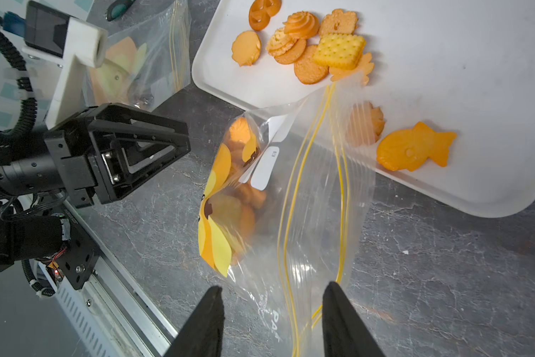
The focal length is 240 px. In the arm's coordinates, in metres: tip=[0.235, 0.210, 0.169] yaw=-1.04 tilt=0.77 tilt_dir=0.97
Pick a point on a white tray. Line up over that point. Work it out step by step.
White tray: pixel (491, 40)
Going straight down, the gripper lands at: (332, 257)
Error right in the image ≈ 0.150 m
Error up in the image ≈ 0.180 m
Image right, in the arm's axes = (cos(yaw), sin(yaw)) = (cos(-1.04), sin(-1.04)) = (0.506, -0.862)
Image up, in the arm's axes = (-sin(yaw), cos(yaw)) = (0.862, 0.506)
Move = error right * image right + error up * image up = 0.150 * (0.506, -0.862) + 0.180 * (0.862, 0.506) = (0.231, -0.038) m
New position = tip + move = (0.235, 0.210) + (0.231, -0.038) = (0.466, 0.172) m
Length of the move = sqrt(0.231^2 + (-0.038)^2) = 0.234 m
Lined up before moving (within 0.02 m)? 0.234 >= 0.02, so no
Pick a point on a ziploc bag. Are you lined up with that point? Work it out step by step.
Ziploc bag: pixel (144, 71)
Going straight down, the gripper lands at: (332, 257)
Error right in the image ≈ -0.293 m
Error up in the image ≈ 0.262 m
Image right, in the arm's axes = (cos(yaw), sin(yaw)) = (cos(-1.04), sin(-1.04)) = (0.506, -0.862)
Image up, in the arm's axes = (-sin(yaw), cos(yaw)) = (0.862, 0.506)
Move = error right * image right + error up * image up = -0.293 * (0.506, -0.862) + 0.262 * (0.862, 0.506) = (0.078, 0.385) m
New position = tip + move = (0.235, 0.210) + (0.078, 0.385) = (0.313, 0.595) m
Length of the move = sqrt(0.078^2 + 0.385^2) = 0.393 m
Lined up (within 0.02 m)? 0.393 >= 0.02, so no
